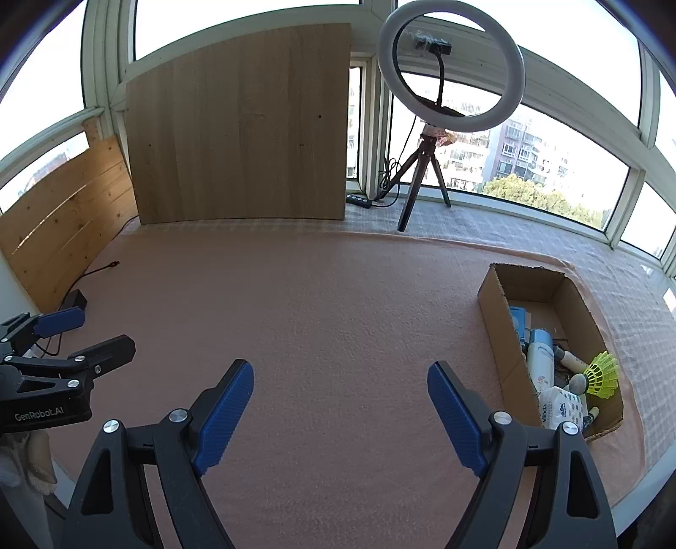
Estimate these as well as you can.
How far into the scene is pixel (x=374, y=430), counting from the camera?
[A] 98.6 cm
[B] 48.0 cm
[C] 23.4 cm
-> C
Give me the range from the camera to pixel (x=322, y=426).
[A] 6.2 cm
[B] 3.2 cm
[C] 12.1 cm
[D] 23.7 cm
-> D
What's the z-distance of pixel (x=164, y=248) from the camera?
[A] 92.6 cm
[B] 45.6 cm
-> B
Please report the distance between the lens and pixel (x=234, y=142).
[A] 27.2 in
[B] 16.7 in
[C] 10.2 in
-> B
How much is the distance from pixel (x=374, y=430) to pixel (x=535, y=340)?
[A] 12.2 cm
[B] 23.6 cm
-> B
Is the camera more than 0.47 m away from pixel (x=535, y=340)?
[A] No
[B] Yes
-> A
